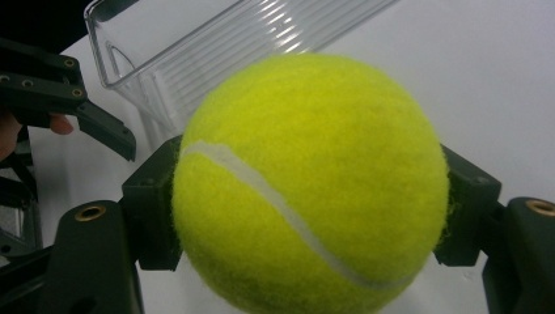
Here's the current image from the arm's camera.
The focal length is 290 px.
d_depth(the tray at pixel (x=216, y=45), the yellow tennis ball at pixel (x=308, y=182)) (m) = 0.21
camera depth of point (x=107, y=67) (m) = 0.19
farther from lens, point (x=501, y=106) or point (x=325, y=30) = point (x=325, y=30)
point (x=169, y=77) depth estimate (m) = 0.27
